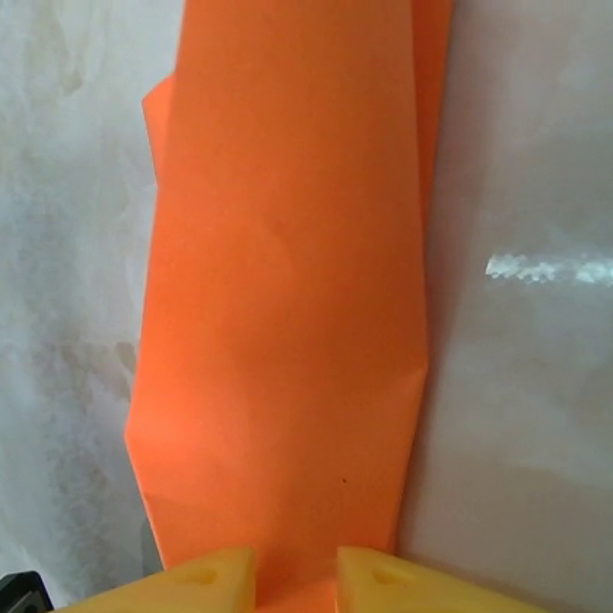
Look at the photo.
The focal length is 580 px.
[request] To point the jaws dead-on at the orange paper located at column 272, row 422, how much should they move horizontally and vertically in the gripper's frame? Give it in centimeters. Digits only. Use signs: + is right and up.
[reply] (-0.4, 2.2)
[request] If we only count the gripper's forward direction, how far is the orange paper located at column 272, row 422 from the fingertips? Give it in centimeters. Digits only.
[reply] 1.1
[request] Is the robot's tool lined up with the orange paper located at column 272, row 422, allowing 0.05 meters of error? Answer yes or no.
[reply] Yes.
